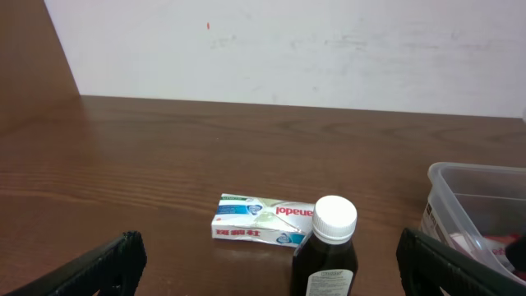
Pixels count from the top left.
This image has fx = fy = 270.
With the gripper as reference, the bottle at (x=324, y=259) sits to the right.
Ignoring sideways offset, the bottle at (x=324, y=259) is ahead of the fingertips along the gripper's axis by 67 mm.
